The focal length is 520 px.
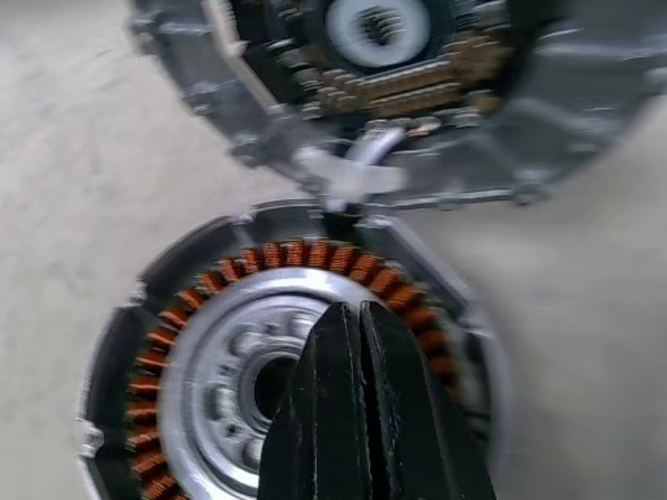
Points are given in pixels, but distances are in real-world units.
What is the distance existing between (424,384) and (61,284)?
13.6cm

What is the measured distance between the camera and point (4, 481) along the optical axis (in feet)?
0.441

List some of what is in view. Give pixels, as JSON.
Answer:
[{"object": "housing", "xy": [278, 388]}]

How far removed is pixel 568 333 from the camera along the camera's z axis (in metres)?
0.126

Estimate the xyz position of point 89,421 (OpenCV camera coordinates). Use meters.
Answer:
(-0.054, 0.038, 0.110)

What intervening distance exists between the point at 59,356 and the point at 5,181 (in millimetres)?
85

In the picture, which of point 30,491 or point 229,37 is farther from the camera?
point 30,491

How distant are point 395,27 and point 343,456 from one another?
0.072 meters

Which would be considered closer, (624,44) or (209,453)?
(624,44)

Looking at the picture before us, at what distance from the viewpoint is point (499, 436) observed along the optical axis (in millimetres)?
96

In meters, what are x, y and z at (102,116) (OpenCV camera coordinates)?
(-0.093, -0.054, 0.200)

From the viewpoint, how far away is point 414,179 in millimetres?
112

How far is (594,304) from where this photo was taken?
0.128 metres

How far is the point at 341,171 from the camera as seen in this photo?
113mm

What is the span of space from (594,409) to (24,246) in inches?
7.10

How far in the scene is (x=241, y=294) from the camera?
0.400ft

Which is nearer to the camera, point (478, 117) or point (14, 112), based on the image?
point (478, 117)

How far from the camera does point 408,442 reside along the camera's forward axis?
66mm
